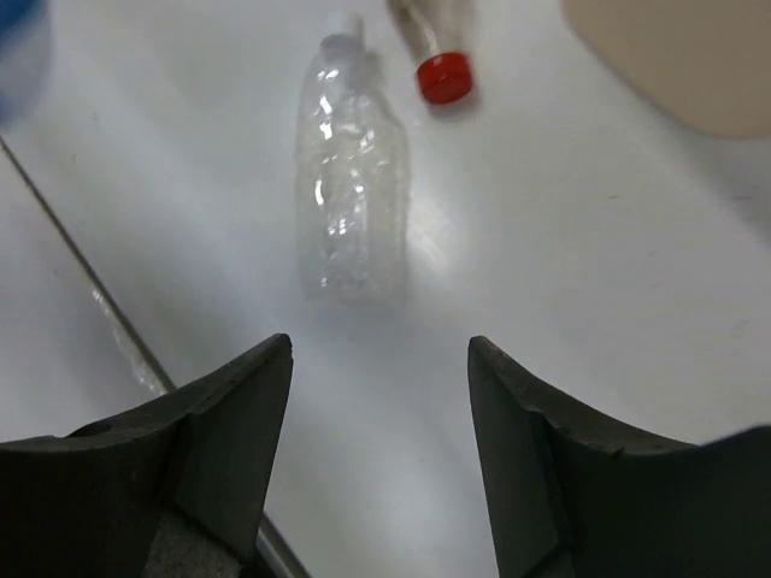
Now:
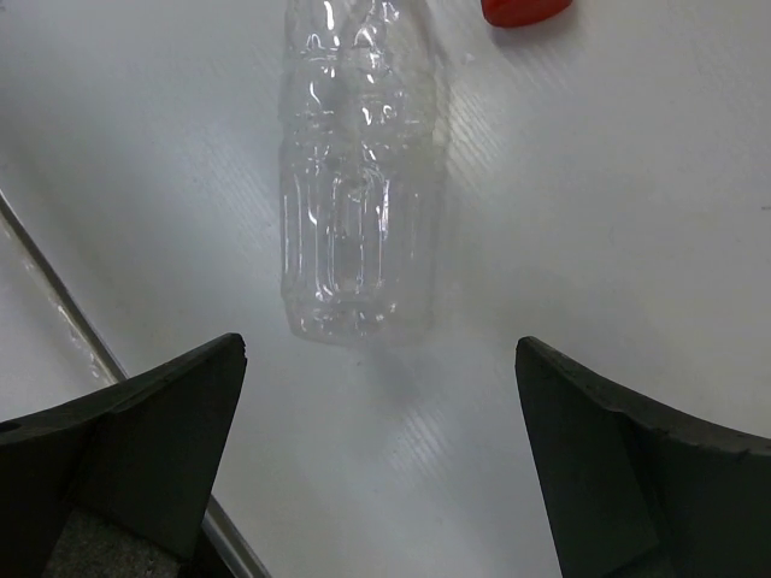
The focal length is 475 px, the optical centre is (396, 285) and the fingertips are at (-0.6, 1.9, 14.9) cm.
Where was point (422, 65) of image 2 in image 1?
[385, 129]
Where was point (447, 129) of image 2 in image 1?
[403, 170]
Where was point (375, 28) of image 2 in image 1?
[355, 108]
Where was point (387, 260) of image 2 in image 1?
[369, 247]
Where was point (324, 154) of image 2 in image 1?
[325, 181]
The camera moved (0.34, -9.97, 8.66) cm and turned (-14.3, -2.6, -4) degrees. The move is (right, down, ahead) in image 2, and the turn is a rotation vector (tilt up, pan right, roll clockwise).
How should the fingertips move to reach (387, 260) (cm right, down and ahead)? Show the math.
In image 1: (369, 247)
Lens distortion: small
With the camera's turn undone = (369, 247) rotated by (14.3, 2.6, 4) degrees = (397, 122)
Shift in y = 122 - 260 = -138 px
Pixels from centre = 122 - 285 = -163 px
Depth = (focal length * move down - pixels from centre * move ahead) / shift = (475 * (-9.97) - (-163) * 8.66) / (-138) = (-4735.75 - (-1411.58)) / (-138) = -3324.17 / (-138) = 24.1 cm
Right of the camera = (x - centre x) * depth / focal length = (387 - 396) * 24.1 / 475 = -0.5 cm
Down from the camera = (y - centre y) * depth / focal length = (260 - 285) * 24.1 / 475 = -1.3 cm
From the fingertips = (right, down, depth) - fingertips = (-0.5, -1.3, 24.1) - (-0.6, 1.9, 14.9) = (0.1, -3.2, 9.2) cm
Is that point where the fingertips would close? no
